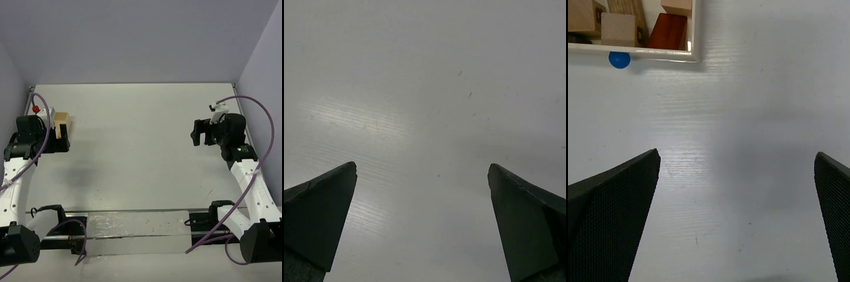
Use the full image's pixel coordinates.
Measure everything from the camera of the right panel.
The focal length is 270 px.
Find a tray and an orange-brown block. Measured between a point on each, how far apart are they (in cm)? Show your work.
Tray: pixel (616, 50), depth ≈ 22.8 cm
Orange-brown block: pixel (669, 30), depth ≈ 26.8 cm
Gap in the image plane ≈ 4.6 cm
Depth gap = 26.8 - 22.8 = 4.0 cm
Straight-line distance = √(gap in the image plane² + depth gap²) = √(4.6² + 4.0²) = 6.1 cm
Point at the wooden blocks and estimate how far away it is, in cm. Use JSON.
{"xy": [617, 28], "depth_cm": 24.4}
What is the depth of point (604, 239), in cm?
9.2
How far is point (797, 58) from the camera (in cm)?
30.6
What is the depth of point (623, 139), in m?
0.302
